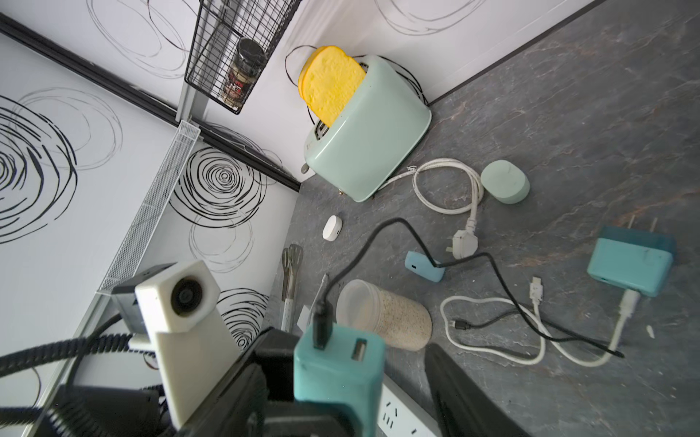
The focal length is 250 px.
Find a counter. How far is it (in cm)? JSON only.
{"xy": [568, 113], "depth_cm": 33.9}
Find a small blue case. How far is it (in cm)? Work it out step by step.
Pixel: (423, 266)
Opposite edges: (406, 256), (442, 276)
Span in pixels = sqrt((442 - 406)^2 + (276 - 256)^2) = 41 px
Actual span ≈ 6.0 cm
Depth = focal length * actual span / span in pixels = 250 * 6.0 / 41 = 36.6 cm
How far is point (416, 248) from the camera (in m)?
0.423
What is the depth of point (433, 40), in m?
0.470
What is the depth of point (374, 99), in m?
0.447
